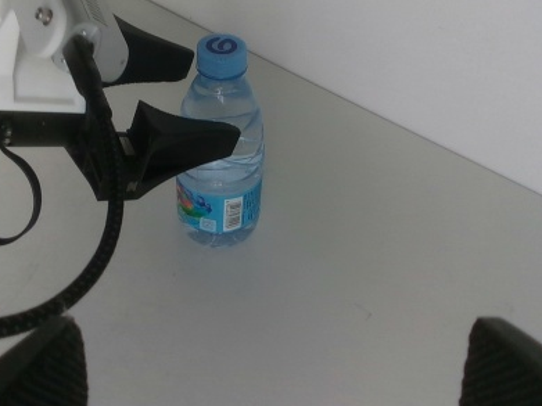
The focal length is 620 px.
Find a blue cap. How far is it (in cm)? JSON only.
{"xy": [222, 51], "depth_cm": 39.4}
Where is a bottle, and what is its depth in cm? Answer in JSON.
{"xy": [219, 186], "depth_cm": 44.0}
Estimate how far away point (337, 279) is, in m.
0.478
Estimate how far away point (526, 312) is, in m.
0.466
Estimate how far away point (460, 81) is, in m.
0.547
